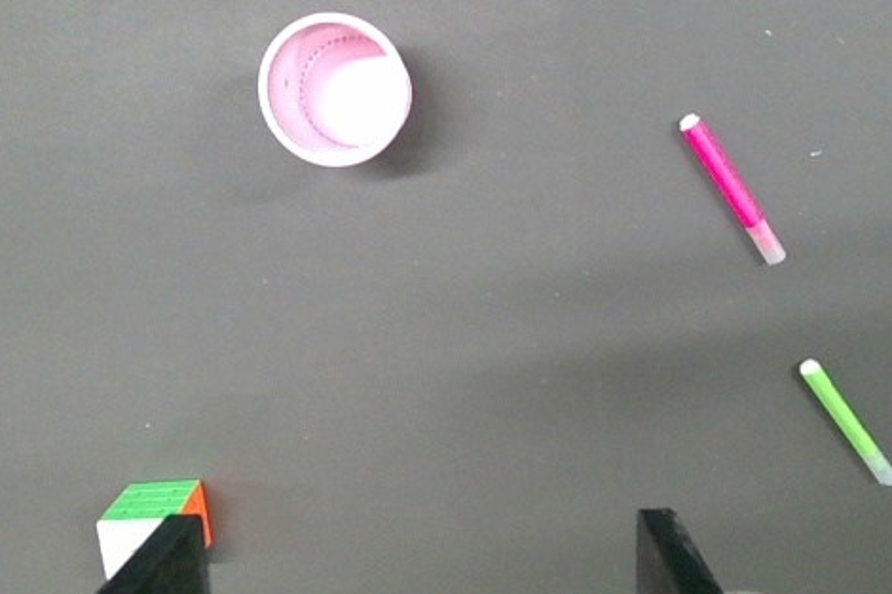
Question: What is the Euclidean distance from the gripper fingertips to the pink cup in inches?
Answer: 16.8 inches

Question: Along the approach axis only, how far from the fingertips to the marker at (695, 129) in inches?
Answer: 15.2 inches

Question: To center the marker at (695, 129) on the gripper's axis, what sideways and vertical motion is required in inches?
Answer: 6.8 inches right; 5.5 inches up

